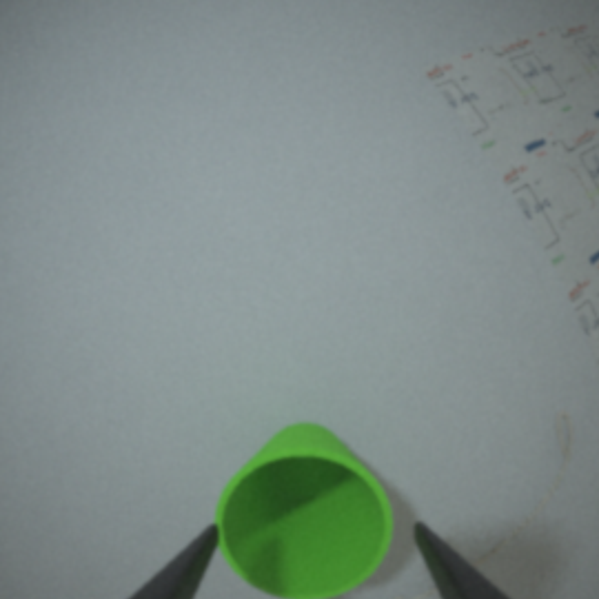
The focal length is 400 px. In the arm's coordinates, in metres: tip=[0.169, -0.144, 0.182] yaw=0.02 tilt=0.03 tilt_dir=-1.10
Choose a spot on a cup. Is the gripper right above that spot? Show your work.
Cup: at (305, 518)
Going straight down, the gripper lands at: (313, 453)
Offset right in the picture ≈ -0.006 m
Offset up in the picture ≈ -0.030 m
Picture right, in the arm's axes = (cos(yaw), sin(yaw)) = (cos(0.02), sin(0.02)) = (1.000, 0.020)
Picture up, in the arm's axes = (-sin(yaw), cos(yaw)) = (-0.020, 1.000)
Move = offset right × picture right + offset up × picture up = -0.006 × (1.000, 0.020) + (-0.030) × (-0.020, 1.000) = (-0.005, -0.030) m
New position = tip + move = (0.169, -0.144) + (-0.005, -0.030) = (0.164, -0.174) m
Distance to move = √((-0.005)² + (-0.030)²) = 0.030 m
Lined up (within 0.02 m)? 0.030 ≥ 0.02, so no
